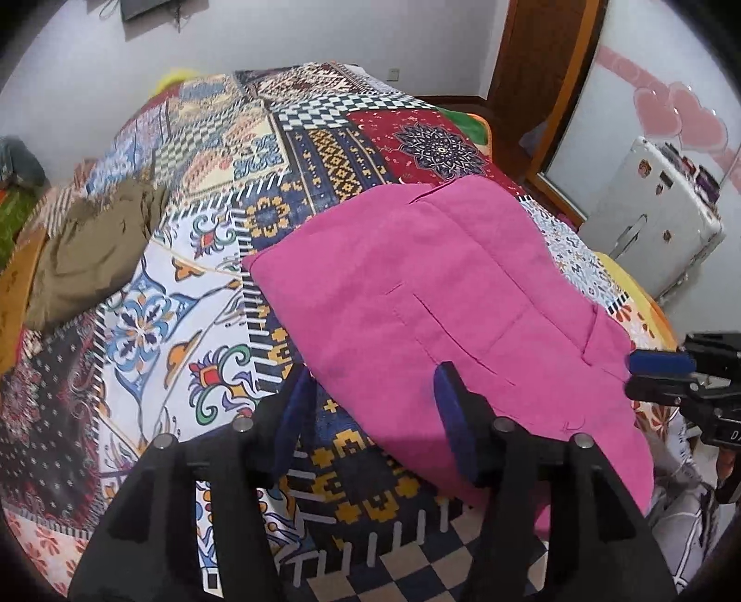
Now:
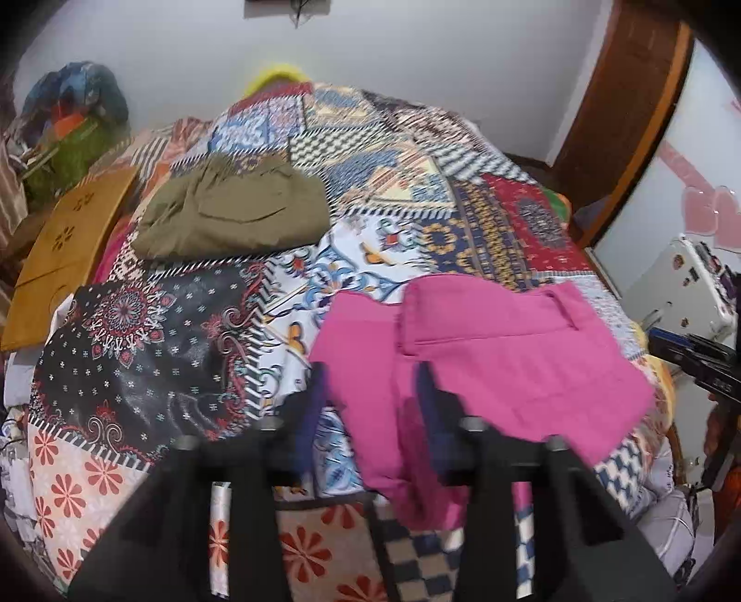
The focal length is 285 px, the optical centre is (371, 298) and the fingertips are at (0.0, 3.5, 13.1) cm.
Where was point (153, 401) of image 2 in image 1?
[49, 473]
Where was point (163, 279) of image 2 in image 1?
[32, 357]
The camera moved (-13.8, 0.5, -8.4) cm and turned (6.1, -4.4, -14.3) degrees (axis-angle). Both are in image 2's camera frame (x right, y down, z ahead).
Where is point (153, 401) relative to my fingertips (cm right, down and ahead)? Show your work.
Match in image 1: (49, 473)
Lens distortion: too large to triangulate
Depth by eye ≈ 17.0 cm
Right of the camera ≈ -17.7 cm
Down from the camera ≈ 8.4 cm
Offset = (right, down, depth) - fingertips = (-17.7, 8.4, 17.0) - (0.0, 3.5, 13.1) = (-17.7, 4.9, 3.9) cm
If I closed now, would that point be between the fingertips? no
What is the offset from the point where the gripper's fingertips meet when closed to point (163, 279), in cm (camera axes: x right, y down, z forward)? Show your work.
Match in image 1: (32, 357)
Lens distortion: too large to triangulate
Depth by eye ≈ 22.2 cm
Right of the camera ≈ -20.3 cm
Down from the camera ≈ -1.8 cm
Offset = (right, down, depth) - fingertips = (-20.3, -1.8, 22.2) - (0.0, 3.5, 13.1) = (-20.3, -5.3, 9.1) cm
If I closed now, would that point be between the fingertips? no
